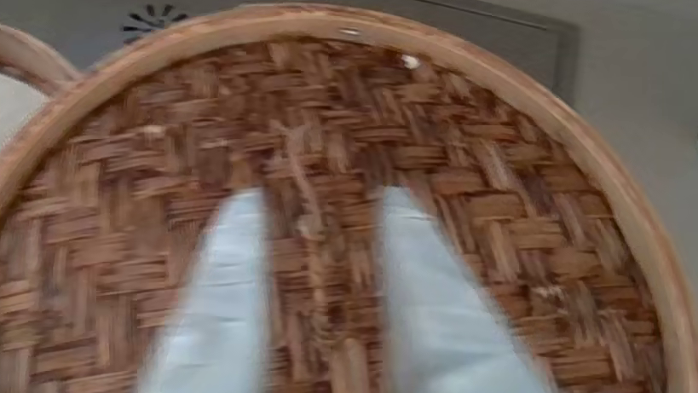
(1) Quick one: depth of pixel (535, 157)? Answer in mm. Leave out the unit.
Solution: 249
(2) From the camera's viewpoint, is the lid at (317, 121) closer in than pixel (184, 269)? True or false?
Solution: false
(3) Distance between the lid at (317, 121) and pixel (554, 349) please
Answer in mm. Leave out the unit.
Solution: 127
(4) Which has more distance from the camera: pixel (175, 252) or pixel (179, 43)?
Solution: pixel (179, 43)
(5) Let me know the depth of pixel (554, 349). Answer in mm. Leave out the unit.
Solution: 204
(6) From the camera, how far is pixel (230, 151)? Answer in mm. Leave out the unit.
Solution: 227
